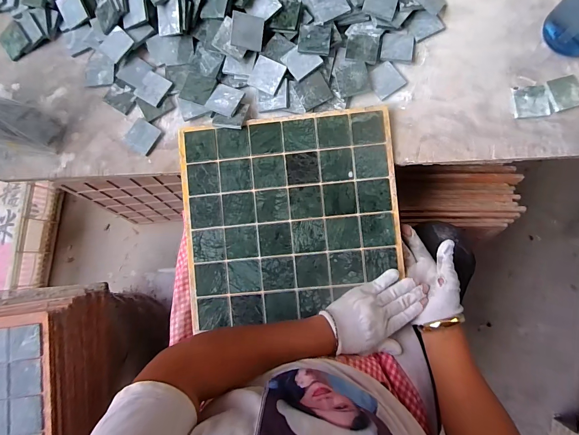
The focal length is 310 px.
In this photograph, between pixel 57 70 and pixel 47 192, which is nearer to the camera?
pixel 57 70

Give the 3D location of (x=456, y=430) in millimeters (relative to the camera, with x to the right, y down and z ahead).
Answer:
(207, 264, 381)

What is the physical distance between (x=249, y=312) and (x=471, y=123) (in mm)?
440

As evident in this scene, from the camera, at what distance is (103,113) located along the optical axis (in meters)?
0.506

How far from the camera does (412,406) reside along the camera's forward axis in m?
0.409

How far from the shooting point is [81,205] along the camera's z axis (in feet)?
3.146

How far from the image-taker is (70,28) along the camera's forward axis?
0.519 metres

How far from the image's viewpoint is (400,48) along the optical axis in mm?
485

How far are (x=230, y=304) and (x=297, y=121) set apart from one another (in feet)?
0.988

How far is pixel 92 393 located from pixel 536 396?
1.046m

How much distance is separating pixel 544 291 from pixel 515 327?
0.421ft

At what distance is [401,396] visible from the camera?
41.6 cm

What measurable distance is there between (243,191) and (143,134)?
0.193 metres

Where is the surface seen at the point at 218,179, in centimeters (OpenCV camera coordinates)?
(-11.2, -6.0, 48.6)

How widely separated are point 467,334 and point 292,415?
2.441 feet

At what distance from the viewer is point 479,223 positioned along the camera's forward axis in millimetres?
583

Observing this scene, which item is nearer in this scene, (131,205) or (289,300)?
(289,300)

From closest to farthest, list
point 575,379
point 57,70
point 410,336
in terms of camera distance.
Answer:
point 410,336, point 57,70, point 575,379

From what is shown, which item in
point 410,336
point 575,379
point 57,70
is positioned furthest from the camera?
point 575,379

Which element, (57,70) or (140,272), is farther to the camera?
(140,272)

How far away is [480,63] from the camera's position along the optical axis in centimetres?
48.1

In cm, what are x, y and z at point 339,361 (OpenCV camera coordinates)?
(6.5, 18.9, 40.4)

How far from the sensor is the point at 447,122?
467 millimetres
